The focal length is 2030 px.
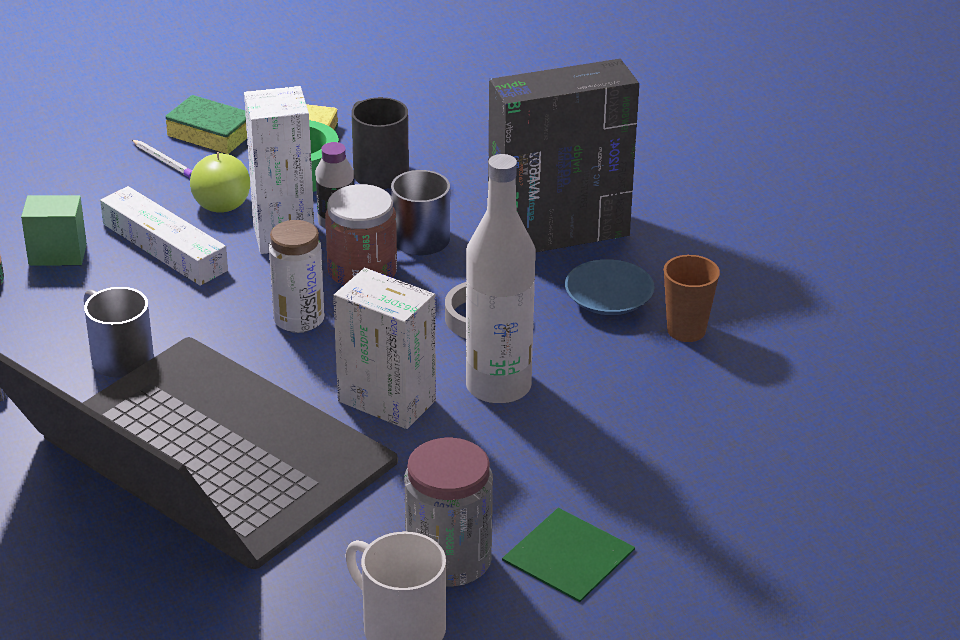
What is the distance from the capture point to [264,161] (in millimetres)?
2470

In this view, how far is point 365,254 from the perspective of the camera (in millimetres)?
2454

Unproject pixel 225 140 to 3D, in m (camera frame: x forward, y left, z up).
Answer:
(2.722, 0.341, 0.240)

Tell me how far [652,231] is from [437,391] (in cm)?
42.5

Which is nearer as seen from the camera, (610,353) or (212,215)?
(610,353)

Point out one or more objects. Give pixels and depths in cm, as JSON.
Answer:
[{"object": "mug", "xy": [421, 211], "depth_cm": 251.2}]

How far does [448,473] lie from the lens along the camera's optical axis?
2017 mm

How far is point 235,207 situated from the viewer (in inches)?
102.66

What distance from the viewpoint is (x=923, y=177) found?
2.705m

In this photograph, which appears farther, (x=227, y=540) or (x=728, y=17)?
(x=728, y=17)

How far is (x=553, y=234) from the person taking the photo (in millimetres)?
2549

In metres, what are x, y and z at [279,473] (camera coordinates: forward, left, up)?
(2.199, 0.217, -0.166)

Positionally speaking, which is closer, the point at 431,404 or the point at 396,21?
the point at 431,404

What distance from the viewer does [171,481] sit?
1988mm

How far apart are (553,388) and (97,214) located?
0.676m

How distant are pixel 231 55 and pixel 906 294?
1056 millimetres

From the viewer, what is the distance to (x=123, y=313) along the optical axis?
93.69 inches

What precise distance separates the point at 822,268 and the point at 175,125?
0.889 meters
